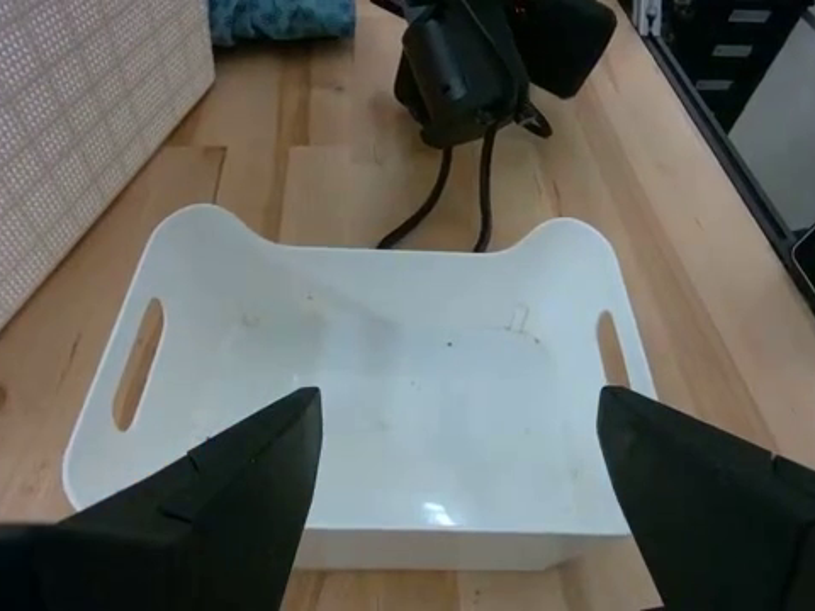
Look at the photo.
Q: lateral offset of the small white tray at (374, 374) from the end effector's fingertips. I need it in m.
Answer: With respect to the gripper tips, the lateral displacement of the small white tray is 0.031 meters left.
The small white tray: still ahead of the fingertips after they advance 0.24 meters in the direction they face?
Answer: no
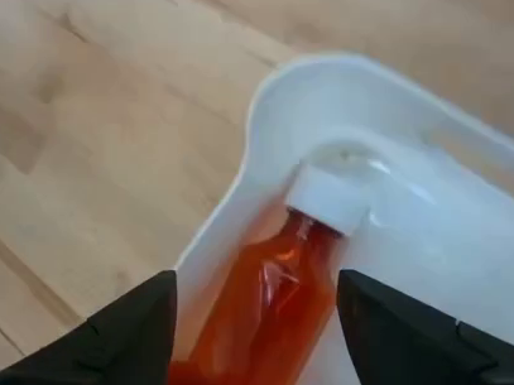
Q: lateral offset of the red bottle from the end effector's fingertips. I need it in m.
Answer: With respect to the gripper tips, the lateral displacement of the red bottle is 0.006 meters right.
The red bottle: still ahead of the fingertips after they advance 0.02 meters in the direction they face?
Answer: yes
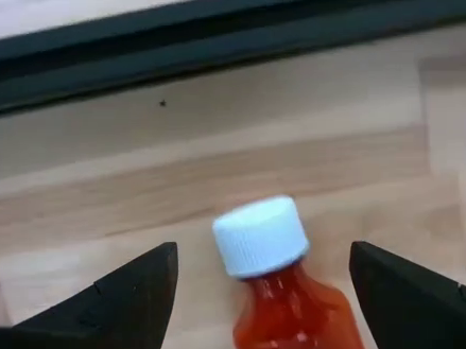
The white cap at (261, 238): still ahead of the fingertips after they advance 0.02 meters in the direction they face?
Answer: no
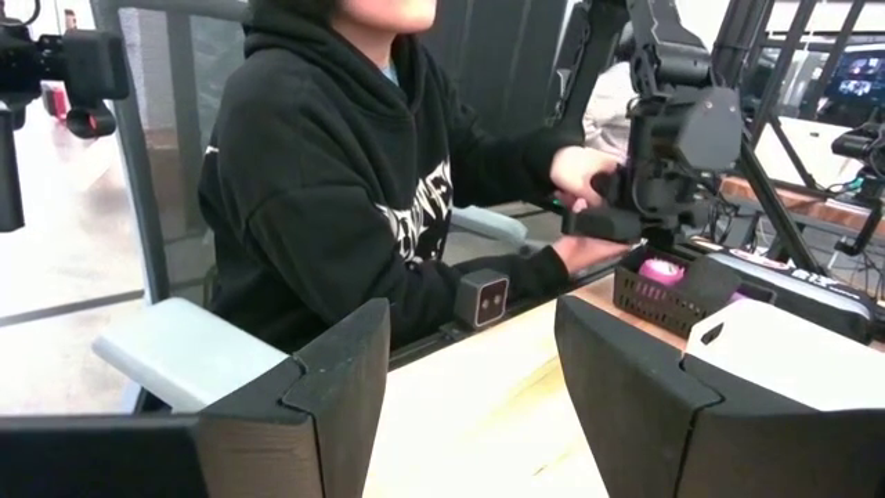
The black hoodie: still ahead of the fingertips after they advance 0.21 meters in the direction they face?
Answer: yes
